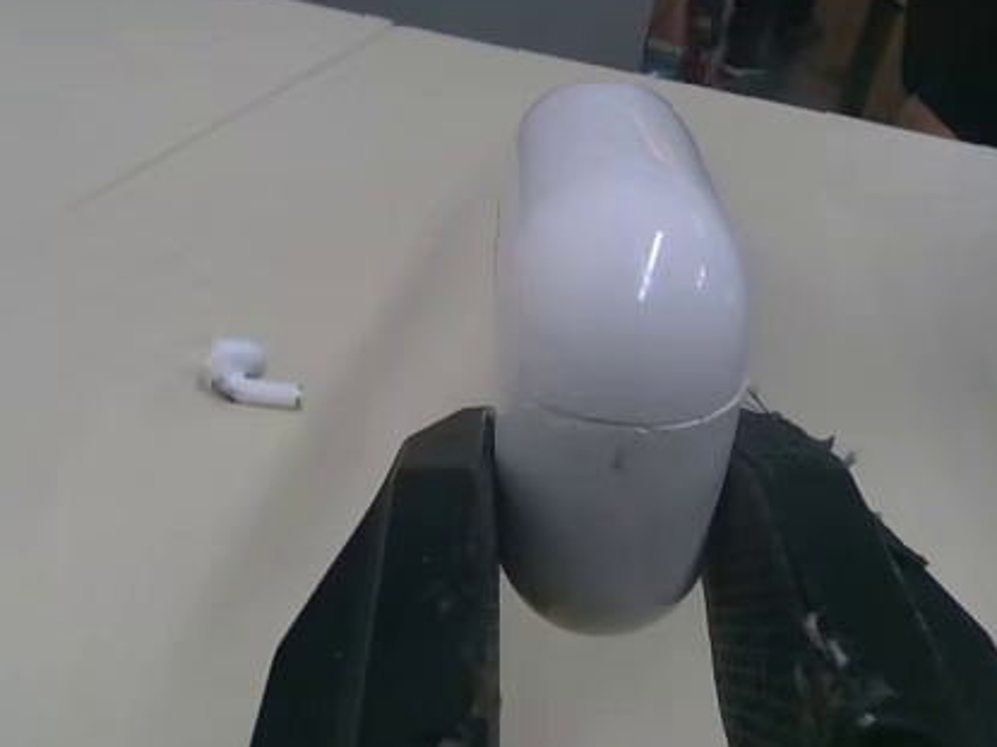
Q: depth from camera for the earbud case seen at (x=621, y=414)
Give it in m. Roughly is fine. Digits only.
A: 0.07
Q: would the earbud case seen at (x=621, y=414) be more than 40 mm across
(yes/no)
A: no
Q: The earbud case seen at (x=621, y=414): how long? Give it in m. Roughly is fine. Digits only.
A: 0.05
